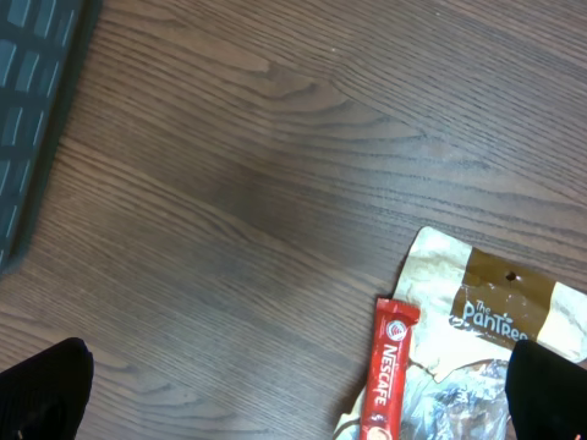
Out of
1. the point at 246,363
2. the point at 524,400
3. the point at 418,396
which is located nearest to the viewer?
the point at 524,400

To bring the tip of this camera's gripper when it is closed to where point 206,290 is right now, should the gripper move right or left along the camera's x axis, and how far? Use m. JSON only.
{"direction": "left", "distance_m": 0.073}

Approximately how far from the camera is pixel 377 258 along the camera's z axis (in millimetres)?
321

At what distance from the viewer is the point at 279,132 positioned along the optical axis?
314 millimetres

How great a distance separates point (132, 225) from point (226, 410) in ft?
0.591

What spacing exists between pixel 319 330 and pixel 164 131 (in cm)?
20.7

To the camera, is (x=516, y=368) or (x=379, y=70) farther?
(x=379, y=70)

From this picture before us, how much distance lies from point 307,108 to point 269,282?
5.68 inches

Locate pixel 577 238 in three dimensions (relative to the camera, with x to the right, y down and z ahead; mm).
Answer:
(223, 15, 308)

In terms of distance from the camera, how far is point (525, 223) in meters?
0.309

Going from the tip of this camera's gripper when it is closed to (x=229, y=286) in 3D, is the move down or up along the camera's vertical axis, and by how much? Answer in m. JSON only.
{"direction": "down", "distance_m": 0.022}

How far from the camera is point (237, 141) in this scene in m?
0.317

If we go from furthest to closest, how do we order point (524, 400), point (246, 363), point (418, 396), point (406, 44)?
point (246, 363) > point (418, 396) > point (406, 44) > point (524, 400)

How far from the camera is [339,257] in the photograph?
1.061ft

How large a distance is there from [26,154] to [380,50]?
27.1 cm

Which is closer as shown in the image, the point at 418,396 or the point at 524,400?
the point at 524,400

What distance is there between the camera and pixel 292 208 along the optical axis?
1.053 ft

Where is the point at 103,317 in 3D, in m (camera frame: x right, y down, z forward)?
(-0.166, 0.085, 0.345)

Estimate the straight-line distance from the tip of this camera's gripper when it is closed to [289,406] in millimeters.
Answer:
279

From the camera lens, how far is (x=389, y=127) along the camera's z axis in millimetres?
307

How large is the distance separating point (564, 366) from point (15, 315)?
16.17 inches

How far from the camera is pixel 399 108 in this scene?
305 mm

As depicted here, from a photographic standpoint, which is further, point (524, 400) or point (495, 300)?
point (495, 300)

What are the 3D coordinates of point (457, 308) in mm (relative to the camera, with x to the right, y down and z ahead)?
(127, 68, 304)

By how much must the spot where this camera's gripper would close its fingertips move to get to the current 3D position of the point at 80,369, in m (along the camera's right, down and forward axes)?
(-0.047, 0.000, -0.007)

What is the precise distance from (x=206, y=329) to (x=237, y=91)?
199mm

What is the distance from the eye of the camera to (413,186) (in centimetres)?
31.2
